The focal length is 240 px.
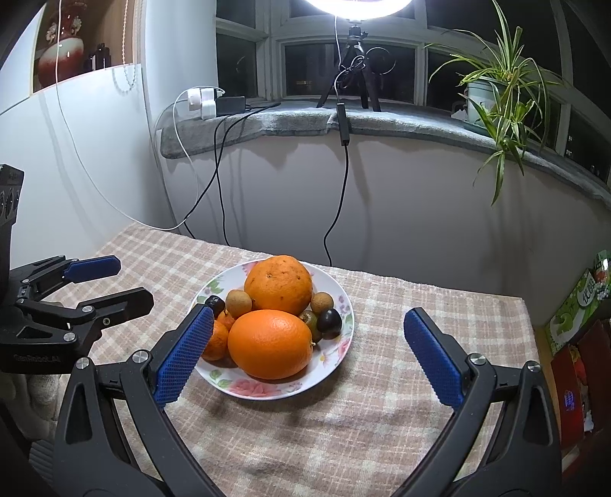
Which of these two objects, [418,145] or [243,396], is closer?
[243,396]

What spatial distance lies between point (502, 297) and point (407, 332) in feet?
0.94

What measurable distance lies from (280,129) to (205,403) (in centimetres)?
40.4

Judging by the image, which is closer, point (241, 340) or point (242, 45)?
point (241, 340)

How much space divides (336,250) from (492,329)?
0.35m

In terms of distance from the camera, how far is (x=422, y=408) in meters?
0.16

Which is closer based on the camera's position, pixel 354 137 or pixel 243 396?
pixel 243 396

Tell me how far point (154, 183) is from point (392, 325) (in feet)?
2.07

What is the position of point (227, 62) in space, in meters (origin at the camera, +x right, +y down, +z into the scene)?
(-0.395, -0.882, 0.859)

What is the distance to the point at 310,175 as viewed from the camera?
41.9cm

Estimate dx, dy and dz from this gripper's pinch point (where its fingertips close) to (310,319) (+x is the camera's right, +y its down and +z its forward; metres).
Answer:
(0.002, 0.040, 0.093)

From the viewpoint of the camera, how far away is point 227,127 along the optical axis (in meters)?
0.40

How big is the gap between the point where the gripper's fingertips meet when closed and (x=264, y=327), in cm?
6.9

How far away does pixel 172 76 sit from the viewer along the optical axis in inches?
17.52

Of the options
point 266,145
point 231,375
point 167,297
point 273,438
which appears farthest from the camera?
point 266,145

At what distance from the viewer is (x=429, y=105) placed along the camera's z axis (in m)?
0.82

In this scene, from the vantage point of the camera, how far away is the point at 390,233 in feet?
1.43

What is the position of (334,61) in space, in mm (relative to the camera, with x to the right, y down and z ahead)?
(130, -867, 886)

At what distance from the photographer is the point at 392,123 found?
31.6 cm

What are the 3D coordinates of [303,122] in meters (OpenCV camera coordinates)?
(-0.007, -0.199, 0.358)

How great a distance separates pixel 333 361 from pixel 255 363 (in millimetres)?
68

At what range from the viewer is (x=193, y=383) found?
18.9cm

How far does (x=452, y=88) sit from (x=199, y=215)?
3.645 feet

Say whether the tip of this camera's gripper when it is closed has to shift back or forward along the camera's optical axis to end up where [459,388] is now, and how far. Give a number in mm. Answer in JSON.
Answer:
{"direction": "back", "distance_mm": 75}

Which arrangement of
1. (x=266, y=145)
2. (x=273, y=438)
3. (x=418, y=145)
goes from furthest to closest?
(x=266, y=145)
(x=418, y=145)
(x=273, y=438)

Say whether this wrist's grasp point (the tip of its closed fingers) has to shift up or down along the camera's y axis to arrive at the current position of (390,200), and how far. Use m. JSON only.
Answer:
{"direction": "up", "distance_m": 0.109}

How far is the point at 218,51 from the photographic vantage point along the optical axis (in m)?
0.56
